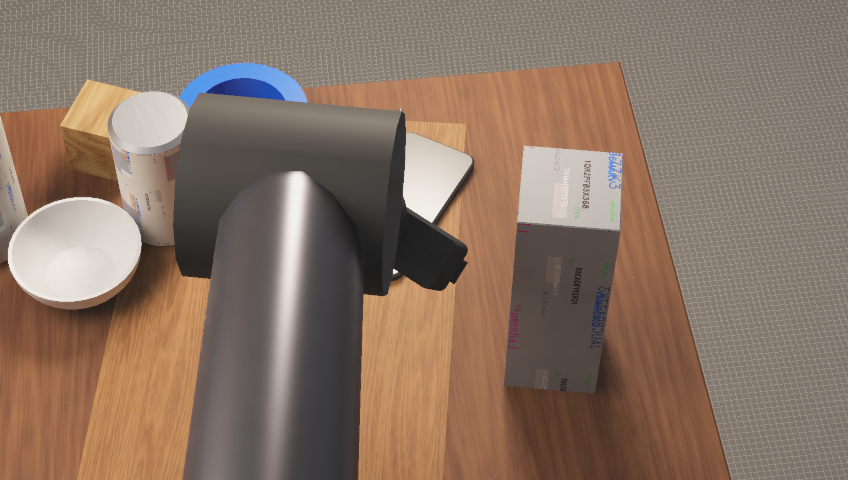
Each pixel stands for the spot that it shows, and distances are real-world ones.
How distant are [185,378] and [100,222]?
0.161 m

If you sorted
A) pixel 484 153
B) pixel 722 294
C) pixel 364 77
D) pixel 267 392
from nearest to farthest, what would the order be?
pixel 267 392, pixel 484 153, pixel 722 294, pixel 364 77

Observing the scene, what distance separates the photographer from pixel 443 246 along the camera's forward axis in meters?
1.115

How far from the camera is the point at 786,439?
238.4 cm

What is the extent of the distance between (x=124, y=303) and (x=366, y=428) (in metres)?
0.227

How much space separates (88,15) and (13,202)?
1597mm

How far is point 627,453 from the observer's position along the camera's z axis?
128.1 centimetres

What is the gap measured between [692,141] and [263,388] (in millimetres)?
2007

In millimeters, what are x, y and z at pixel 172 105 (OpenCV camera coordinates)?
(-196, -105, 1329)

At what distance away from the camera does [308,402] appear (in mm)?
796

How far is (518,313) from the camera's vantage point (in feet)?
4.071

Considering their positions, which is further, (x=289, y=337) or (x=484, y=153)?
(x=484, y=153)

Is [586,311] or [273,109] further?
[586,311]

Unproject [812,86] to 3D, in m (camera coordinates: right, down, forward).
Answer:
(0.637, -0.252, 2.803)

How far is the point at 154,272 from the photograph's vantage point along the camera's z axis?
4.532 feet

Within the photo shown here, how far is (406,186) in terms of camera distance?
1.429 meters

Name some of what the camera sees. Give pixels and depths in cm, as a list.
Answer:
- can (148, 160): 130.8 cm

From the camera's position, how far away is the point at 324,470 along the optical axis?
0.769 metres
